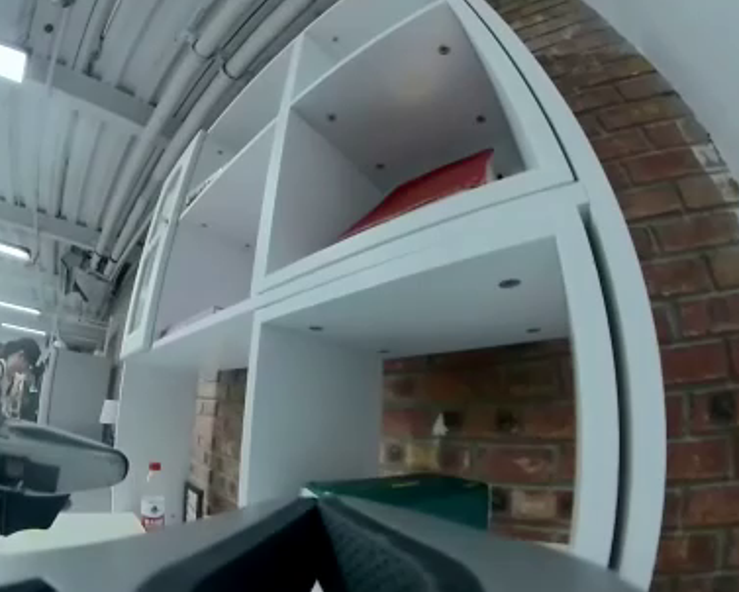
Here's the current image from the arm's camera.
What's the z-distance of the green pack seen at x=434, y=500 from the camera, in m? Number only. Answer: 0.20
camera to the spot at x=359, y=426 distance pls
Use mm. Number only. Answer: 373
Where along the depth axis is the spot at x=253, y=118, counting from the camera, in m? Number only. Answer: 0.73
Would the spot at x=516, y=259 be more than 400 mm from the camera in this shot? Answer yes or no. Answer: no
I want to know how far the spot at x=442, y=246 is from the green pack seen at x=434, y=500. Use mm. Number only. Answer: 193
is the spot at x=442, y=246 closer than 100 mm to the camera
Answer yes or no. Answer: no
